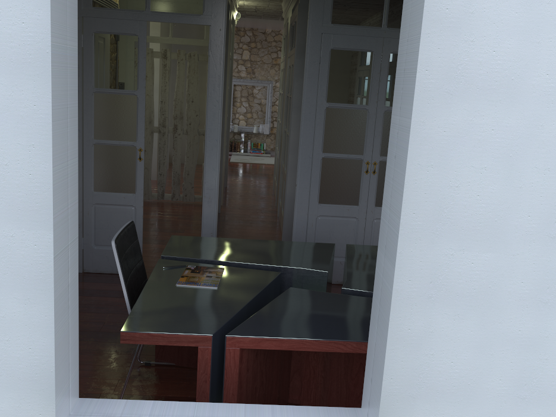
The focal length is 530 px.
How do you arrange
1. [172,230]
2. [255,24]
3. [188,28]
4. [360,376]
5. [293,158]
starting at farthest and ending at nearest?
[255,24], [188,28], [172,230], [293,158], [360,376]

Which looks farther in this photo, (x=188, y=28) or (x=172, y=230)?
(x=188, y=28)

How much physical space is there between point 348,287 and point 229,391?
92 centimetres

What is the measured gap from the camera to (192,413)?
1.74 metres

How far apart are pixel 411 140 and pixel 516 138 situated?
329 mm

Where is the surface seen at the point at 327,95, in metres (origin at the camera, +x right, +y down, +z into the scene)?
(0.42, -0.96, 4.42)

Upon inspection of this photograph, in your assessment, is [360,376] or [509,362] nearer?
[509,362]

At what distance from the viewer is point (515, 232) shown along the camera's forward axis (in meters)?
1.71

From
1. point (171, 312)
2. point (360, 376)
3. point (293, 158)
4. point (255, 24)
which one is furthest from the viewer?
point (255, 24)

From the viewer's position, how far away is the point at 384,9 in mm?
4275

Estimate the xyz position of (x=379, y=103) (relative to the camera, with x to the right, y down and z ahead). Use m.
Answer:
(0.86, -0.89, 4.44)

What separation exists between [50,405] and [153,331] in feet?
1.92

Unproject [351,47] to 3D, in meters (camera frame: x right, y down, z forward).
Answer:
(0.61, -1.34, 4.32)

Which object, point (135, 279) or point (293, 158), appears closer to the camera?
point (135, 279)

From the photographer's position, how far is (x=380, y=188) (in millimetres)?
4636

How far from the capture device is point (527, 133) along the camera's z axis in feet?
5.36

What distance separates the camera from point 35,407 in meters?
1.78

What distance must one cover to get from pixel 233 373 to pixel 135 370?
1.11 m

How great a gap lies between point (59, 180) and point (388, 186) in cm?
95

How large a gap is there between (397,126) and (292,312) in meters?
1.33

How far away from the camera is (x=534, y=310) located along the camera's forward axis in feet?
5.83

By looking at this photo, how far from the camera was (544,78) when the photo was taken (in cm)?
160

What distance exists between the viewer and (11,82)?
5.02 feet
